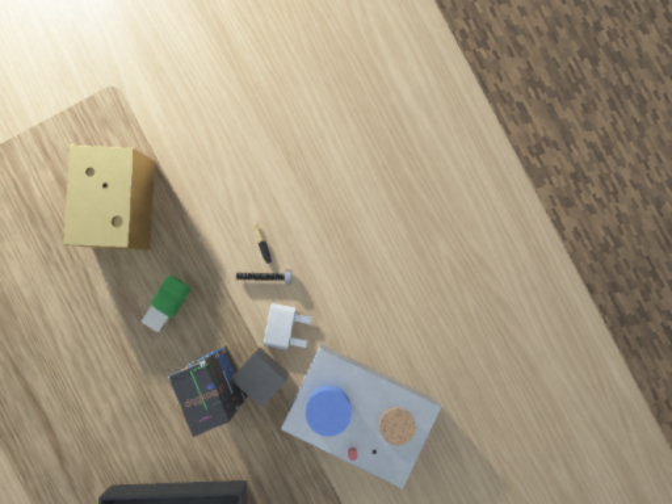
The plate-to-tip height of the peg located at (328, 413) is 20 millimetres.
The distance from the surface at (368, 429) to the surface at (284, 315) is 125 millimetres.
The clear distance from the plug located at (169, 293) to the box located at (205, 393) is 40 millimetres.
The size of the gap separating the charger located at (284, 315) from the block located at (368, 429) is 11 millimetres.
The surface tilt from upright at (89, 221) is 90 deg.
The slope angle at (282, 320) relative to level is 0 deg.
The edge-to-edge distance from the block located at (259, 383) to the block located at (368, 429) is 14 millimetres.
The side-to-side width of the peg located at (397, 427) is 31 millimetres.
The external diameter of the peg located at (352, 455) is 9 millimetres.
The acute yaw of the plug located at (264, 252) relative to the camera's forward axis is 19 deg.
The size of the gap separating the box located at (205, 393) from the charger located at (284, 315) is 33 millimetres.
